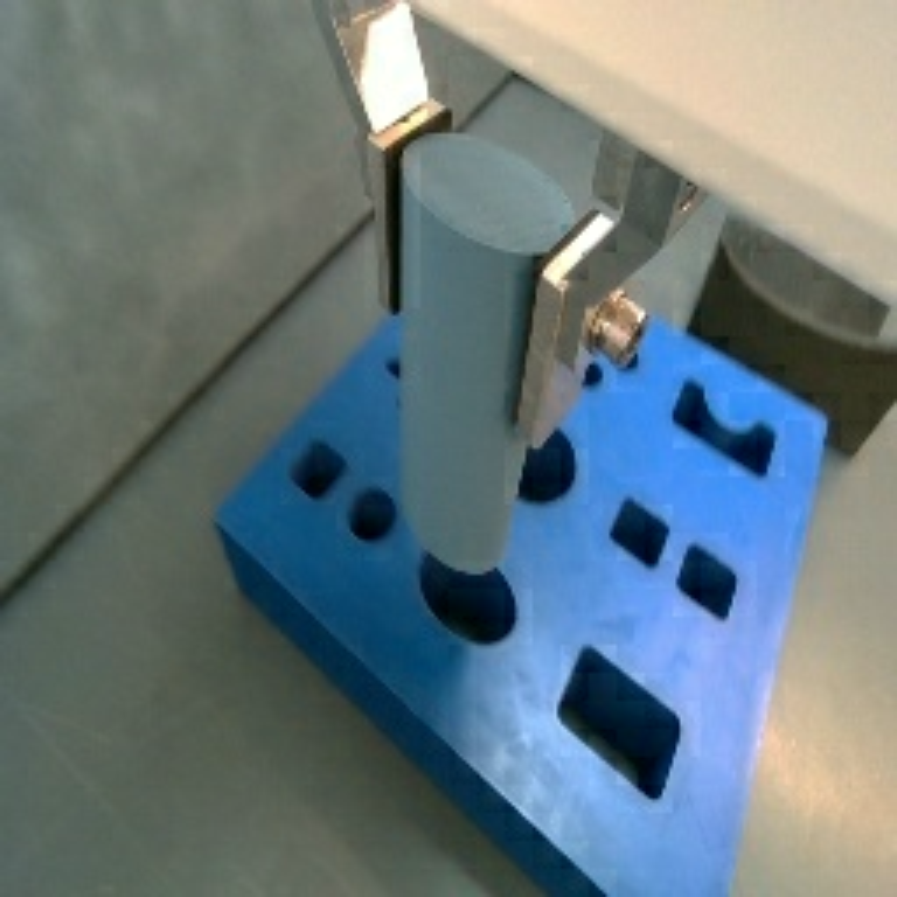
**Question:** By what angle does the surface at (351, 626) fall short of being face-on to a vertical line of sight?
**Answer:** Approximately 0 deg

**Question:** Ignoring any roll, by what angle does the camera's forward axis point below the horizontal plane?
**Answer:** Approximately 50 deg

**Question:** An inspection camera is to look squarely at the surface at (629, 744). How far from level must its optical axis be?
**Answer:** Approximately 1 deg

